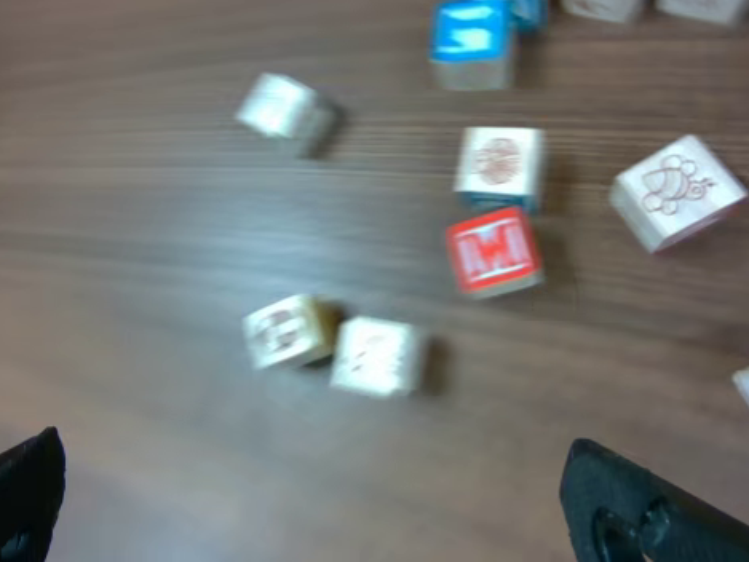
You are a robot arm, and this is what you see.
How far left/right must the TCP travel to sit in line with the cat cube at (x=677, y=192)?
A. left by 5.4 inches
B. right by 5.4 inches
B.
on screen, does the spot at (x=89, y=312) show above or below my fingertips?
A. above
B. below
A.
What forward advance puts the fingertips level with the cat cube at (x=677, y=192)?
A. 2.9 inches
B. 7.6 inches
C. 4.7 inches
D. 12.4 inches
C.
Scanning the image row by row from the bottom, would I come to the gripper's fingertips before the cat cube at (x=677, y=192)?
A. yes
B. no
A.
